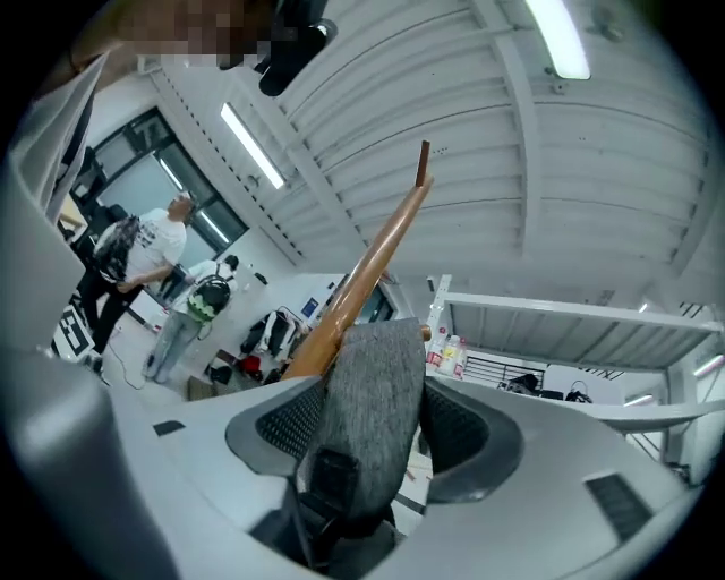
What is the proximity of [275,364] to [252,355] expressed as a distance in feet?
1.794

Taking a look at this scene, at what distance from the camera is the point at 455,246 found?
1.695 m

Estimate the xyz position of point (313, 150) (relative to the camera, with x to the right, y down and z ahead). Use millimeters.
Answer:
(-568, -1536, 1527)

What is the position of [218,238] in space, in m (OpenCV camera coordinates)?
(-2.791, -0.977, 2.588)

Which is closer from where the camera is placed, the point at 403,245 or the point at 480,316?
the point at 480,316

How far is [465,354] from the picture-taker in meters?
0.691

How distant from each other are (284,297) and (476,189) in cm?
364.6

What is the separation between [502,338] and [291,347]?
3.480 metres

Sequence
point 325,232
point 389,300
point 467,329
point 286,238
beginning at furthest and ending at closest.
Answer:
point 389,300 > point 286,238 > point 325,232 > point 467,329

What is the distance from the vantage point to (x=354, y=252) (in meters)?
2.382

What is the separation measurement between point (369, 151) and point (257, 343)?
340.6 cm

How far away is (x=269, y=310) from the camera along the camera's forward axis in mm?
3193

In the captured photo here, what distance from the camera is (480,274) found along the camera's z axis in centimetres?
152.8

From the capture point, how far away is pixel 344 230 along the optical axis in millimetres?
2121

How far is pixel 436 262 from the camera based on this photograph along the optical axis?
5.633ft

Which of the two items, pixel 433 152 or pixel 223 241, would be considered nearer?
pixel 433 152

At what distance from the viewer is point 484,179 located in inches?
42.23

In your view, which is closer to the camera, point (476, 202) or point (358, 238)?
point (476, 202)

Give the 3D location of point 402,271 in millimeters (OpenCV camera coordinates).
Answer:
(471, -231, 2097)

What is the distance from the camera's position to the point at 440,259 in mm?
1707

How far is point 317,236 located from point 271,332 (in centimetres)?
199.4

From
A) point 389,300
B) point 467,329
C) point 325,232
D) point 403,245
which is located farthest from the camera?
point 389,300

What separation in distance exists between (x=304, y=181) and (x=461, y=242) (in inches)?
80.83
